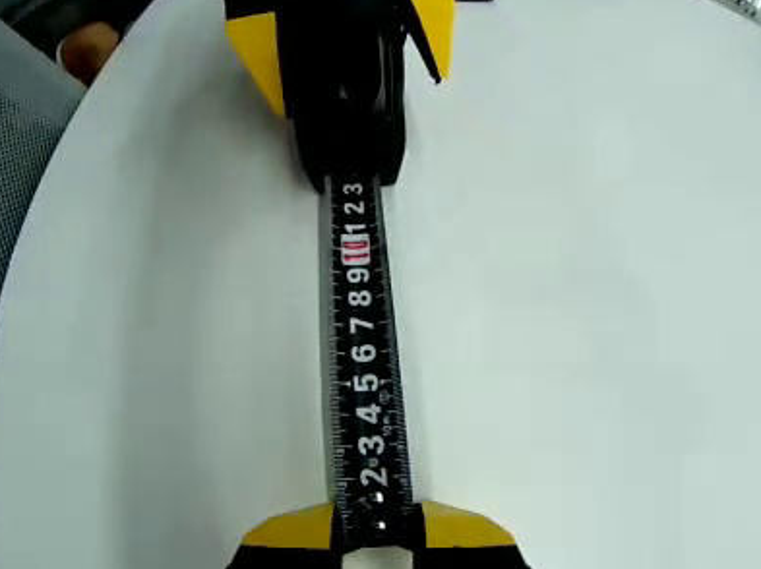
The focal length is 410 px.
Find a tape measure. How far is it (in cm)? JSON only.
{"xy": [372, 494], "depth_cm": 11.4}
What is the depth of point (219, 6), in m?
0.260
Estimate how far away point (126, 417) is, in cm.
13.6
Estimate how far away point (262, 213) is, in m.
0.168
